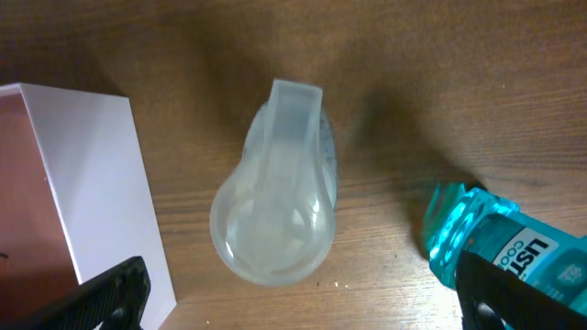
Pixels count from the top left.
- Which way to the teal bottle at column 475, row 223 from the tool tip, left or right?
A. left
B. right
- B
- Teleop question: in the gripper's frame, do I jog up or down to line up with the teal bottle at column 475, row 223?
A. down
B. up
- A
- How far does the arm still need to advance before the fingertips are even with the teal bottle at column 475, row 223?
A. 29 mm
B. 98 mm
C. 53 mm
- B
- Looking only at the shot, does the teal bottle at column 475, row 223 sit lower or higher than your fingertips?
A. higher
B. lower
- A
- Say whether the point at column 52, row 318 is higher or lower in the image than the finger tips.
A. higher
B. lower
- B
